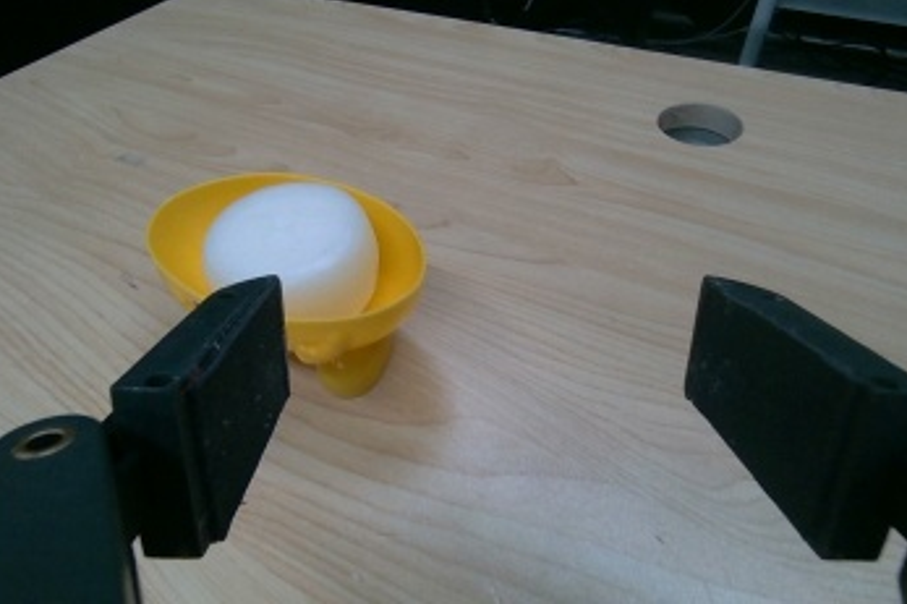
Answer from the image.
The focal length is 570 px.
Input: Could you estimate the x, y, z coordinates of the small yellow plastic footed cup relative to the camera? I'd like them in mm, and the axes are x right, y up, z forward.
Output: [-35, -20, 204]
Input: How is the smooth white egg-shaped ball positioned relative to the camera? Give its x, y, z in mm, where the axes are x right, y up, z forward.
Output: [-55, 22, 212]
